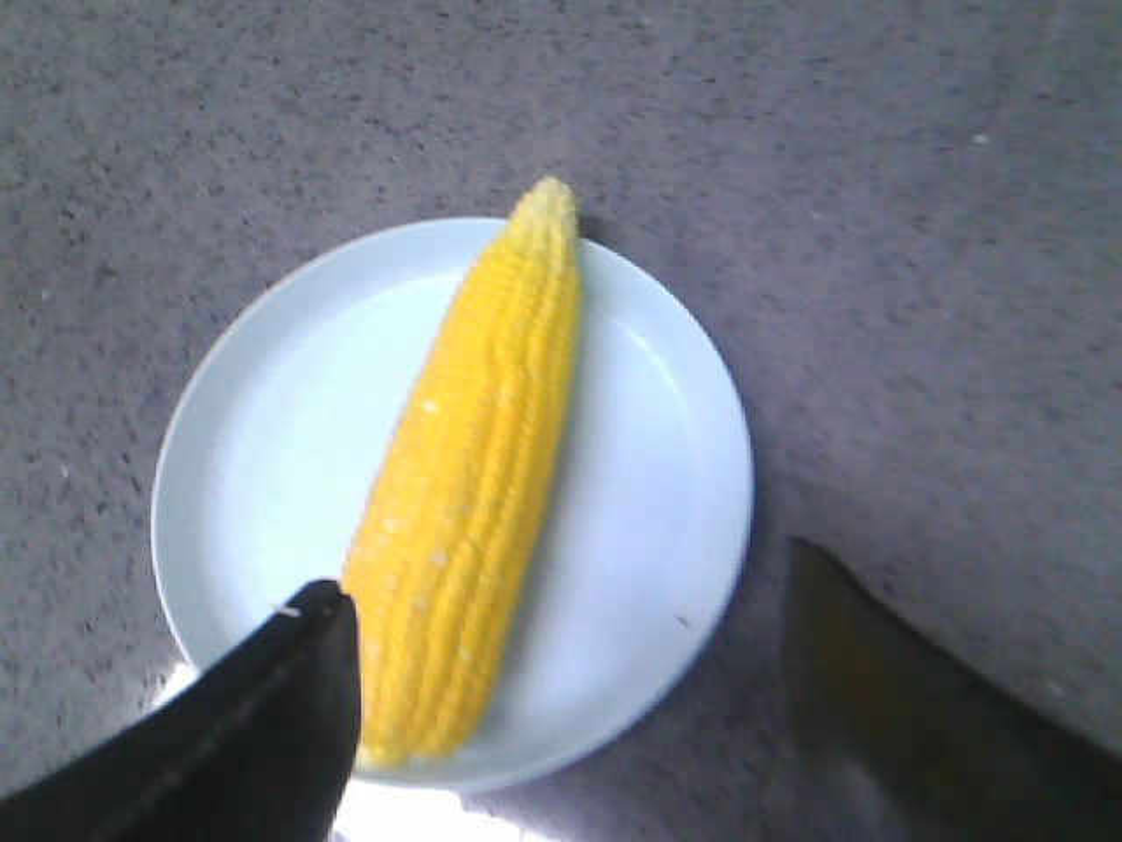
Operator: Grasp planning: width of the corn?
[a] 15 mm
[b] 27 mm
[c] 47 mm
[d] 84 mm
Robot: c
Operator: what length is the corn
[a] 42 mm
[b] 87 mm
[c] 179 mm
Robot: c
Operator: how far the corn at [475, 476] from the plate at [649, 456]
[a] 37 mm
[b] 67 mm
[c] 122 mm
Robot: b
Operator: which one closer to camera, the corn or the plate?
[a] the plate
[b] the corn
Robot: b
